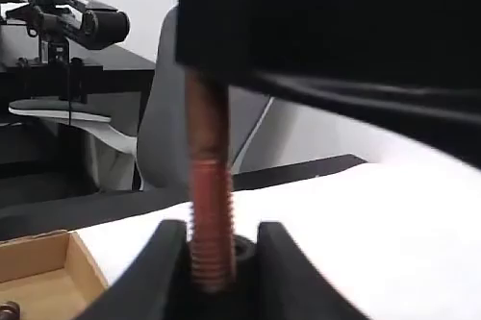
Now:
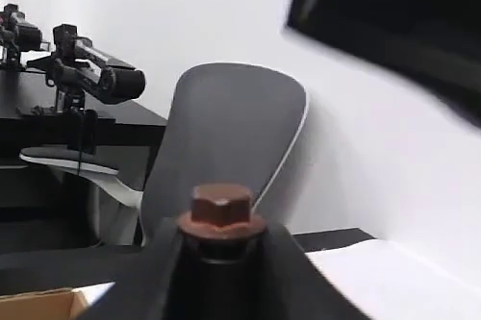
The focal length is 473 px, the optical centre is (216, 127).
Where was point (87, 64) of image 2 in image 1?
[67, 10]
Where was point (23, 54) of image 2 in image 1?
[2, 6]
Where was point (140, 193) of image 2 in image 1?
[134, 138]
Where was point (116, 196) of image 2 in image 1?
[111, 143]
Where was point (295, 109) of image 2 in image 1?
hidden
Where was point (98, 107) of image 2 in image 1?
[83, 54]
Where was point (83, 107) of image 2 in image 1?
[68, 55]
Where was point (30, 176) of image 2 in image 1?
[23, 132]
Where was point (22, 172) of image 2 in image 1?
[15, 129]
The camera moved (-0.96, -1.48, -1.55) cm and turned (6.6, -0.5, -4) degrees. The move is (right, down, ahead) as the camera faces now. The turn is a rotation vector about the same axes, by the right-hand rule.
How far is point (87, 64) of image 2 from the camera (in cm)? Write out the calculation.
Same point in image 1: (67, 10)
Lens distortion: small
Without the rotation = (67, 10) rotated by (-6.6, 0.5, 4) degrees = (81, 57)
Disparity in y = 57 - 64 = -7 px, too small to triangulate
Depth by eye ≈ 126.0 cm
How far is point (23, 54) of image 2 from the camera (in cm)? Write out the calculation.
Same point in image 1: (2, 6)
Lens distortion: small
Without the rotation = (2, 6) rotated by (-6.6, 0.5, 4) degrees = (19, 49)
Disparity in y = 49 - 54 = -5 px, too small to triangulate
Depth by eye ≈ 199.1 cm
